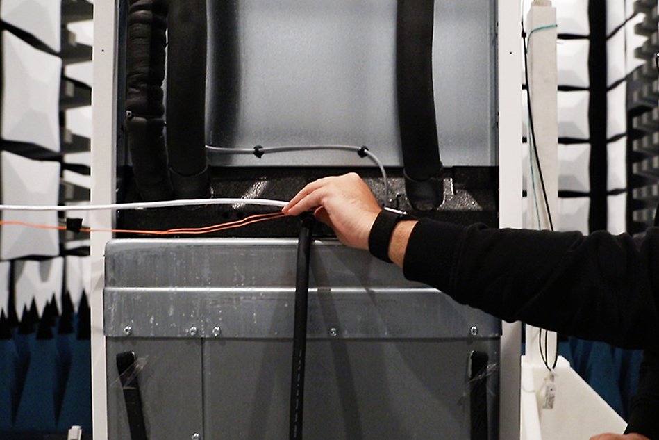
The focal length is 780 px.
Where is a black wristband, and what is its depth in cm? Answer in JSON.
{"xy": [383, 233], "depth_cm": 96.8}
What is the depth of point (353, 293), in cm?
102.1
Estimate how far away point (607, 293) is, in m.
0.948
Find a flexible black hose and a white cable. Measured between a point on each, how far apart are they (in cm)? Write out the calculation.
Flexible black hose: pixel (299, 330), depth ≈ 96.8 cm
White cable: pixel (307, 148), depth ≈ 114.2 cm
Difference in the image plane ≈ 24.3 cm
Depth difference = 114.2 − 96.8 = 17.4 cm
Total distance = √(difference in the image plane² + depth difference²) = √(24.3² + 17.4²) = 29.9 cm
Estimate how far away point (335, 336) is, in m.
1.023
